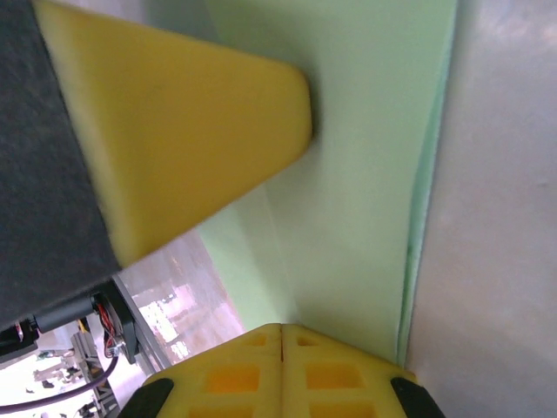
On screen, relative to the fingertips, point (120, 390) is lower.
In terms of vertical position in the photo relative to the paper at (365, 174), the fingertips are further down.
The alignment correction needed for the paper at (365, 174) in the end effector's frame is 1.5 centimetres to the right and 5.2 centimetres up.
